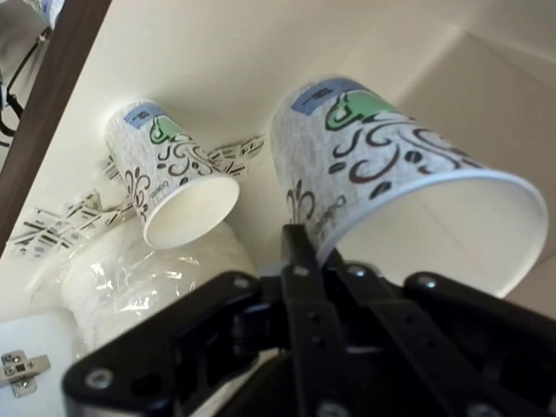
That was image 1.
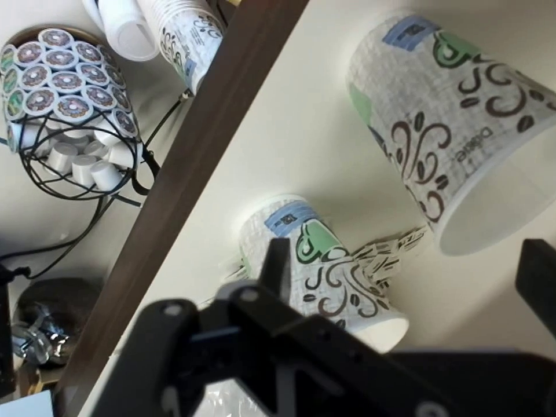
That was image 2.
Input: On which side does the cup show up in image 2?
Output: right
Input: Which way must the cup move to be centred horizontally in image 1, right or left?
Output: right
